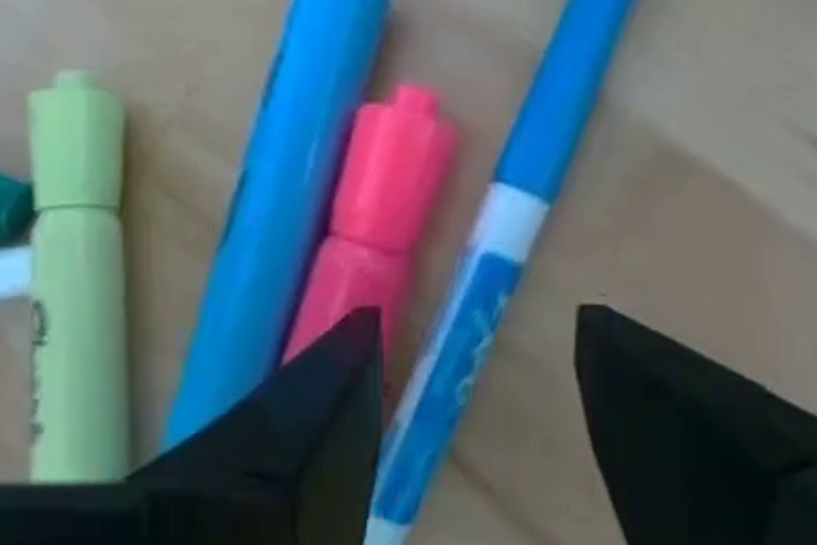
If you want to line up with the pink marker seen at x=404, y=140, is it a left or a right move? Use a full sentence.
Relative to my fingers, the pink marker seen at x=404, y=140 is on my left.
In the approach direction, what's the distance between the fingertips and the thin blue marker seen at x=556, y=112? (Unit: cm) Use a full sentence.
Along where the gripper points, the separation between its tips and the thin blue marker seen at x=556, y=112 is 2.3 cm.
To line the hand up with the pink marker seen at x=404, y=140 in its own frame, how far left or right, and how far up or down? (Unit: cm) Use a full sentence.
In the end effector's frame, pointing the fingers straight at the pink marker seen at x=404, y=140 calls for a shift of 1.1 cm to the left and 2.5 cm up.
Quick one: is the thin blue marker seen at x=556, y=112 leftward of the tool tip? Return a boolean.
false
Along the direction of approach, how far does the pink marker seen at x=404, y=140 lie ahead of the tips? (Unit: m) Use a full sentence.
To be level with the pink marker seen at x=404, y=140, the gripper must still advance 0.021 m.
